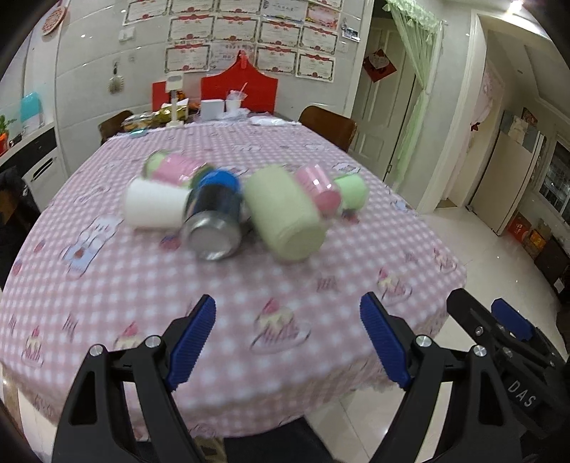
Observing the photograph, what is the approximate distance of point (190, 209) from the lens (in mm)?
218

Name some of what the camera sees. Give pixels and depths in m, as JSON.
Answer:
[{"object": "white cup", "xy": [153, 208], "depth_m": 0.231}, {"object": "steel can", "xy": [213, 222], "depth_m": 0.207}, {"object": "pale green cup", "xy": [285, 217], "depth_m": 0.226}]

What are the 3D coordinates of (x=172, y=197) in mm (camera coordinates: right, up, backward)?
(-140, 50, -240)

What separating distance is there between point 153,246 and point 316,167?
0.27 metres

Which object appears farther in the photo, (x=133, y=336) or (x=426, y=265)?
(x=426, y=265)

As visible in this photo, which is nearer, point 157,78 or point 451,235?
point 157,78

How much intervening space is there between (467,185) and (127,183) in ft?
11.76

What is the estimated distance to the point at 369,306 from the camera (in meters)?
0.10

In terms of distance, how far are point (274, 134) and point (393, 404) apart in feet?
3.97

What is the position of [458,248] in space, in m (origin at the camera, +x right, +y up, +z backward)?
(1.671, -0.098, -1.652)

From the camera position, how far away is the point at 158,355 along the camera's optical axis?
0.214ft

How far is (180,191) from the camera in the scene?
250 mm

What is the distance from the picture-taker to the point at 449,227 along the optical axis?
191.7cm

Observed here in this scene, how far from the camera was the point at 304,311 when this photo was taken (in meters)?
0.21

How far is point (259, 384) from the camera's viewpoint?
0.15 m

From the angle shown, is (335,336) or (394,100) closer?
(335,336)

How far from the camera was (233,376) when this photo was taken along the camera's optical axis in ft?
0.49

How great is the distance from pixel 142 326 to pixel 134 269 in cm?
7.8
